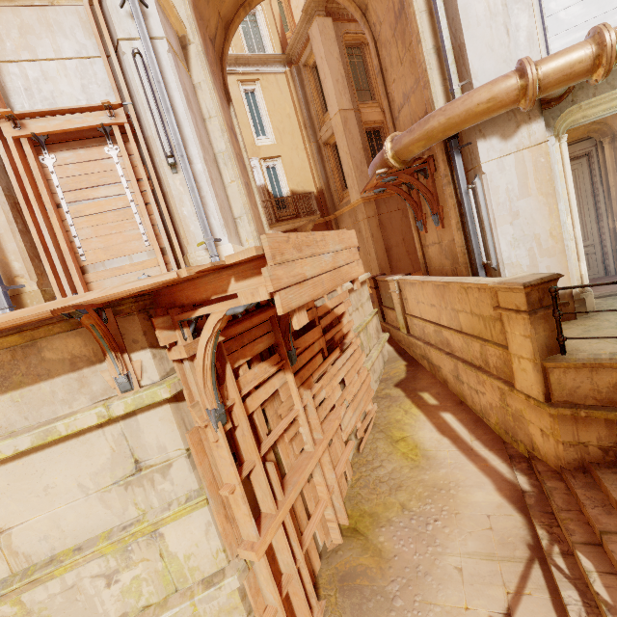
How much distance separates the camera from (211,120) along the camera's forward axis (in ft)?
19.7

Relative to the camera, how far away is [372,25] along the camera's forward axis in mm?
7793

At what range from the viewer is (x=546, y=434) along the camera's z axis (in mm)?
4855

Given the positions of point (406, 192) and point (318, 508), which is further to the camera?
point (406, 192)

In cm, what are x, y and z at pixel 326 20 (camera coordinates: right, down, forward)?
(77, -1250, 1340)

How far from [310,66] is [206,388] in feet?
58.9

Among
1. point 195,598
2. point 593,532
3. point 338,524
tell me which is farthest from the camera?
point 338,524

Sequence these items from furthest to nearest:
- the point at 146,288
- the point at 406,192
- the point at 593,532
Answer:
the point at 406,192 → the point at 593,532 → the point at 146,288

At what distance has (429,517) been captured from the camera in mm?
5004

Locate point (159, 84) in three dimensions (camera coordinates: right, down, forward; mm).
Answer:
(-2159, -3250, 4473)

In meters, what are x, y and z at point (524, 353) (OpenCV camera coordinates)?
(3.27, 0.68, 4.66)

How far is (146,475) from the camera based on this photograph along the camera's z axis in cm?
316

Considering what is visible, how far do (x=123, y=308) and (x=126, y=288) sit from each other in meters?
0.89

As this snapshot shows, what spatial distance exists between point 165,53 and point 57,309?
15.4 ft

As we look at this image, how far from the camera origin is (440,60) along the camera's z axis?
5.80 meters

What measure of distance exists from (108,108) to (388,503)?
771cm

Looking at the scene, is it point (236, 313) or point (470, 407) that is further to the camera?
point (470, 407)

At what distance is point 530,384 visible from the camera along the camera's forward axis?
4.73m

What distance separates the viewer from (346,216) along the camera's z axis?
1616 cm

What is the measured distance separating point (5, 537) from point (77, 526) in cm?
55

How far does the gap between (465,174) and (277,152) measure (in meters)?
12.5

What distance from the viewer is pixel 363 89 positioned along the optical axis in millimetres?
14922
